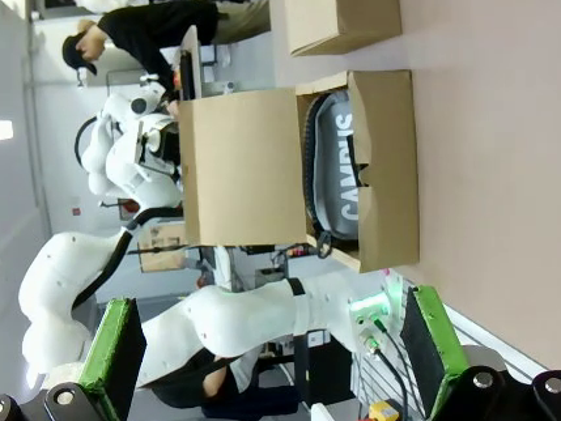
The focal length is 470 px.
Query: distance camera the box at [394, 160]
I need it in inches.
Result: The camera is 22.7 in from the box at [394, 160].
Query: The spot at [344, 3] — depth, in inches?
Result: Maybe 20.6 in.
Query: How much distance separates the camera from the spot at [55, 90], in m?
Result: That's 4.885 m.
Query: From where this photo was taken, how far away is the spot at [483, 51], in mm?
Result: Depth: 421 mm.
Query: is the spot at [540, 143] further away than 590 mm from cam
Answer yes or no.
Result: No
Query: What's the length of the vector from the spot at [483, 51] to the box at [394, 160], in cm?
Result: Looks like 19.1 cm.
